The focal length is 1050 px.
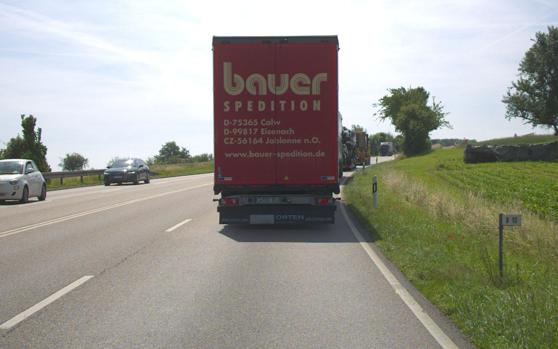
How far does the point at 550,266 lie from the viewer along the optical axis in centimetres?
1506

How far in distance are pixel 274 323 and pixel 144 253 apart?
721 centimetres

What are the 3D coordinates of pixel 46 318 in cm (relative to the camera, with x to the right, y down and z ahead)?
(-219, 135, 986)

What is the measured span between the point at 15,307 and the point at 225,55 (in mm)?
10874

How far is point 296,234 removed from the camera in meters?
20.0

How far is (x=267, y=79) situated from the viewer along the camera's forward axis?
20.8m

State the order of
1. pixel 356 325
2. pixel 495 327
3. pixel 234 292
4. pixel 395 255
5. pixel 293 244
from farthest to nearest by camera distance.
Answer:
pixel 293 244 → pixel 395 255 → pixel 234 292 → pixel 356 325 → pixel 495 327

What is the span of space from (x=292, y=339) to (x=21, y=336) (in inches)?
90.5

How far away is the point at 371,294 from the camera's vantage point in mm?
11648

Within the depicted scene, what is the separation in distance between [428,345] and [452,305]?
206 centimetres

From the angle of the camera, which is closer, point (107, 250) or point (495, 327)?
point (495, 327)

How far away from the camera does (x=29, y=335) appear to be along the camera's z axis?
8947 mm

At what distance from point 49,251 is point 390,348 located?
9632 millimetres

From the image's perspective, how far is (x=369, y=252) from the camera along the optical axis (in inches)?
651

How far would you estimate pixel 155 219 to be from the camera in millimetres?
25139

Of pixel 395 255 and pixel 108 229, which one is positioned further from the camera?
pixel 108 229

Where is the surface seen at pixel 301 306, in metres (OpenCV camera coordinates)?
(0.22, 1.31, 10.54)

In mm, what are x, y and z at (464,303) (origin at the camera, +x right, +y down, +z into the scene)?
(1817, 1255, 10275)

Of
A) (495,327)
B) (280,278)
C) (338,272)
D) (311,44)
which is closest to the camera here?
(495,327)

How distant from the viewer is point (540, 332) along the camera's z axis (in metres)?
8.36

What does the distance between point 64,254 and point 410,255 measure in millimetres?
5333

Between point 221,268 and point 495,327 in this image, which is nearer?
point 495,327

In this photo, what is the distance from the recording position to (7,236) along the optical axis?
2009cm
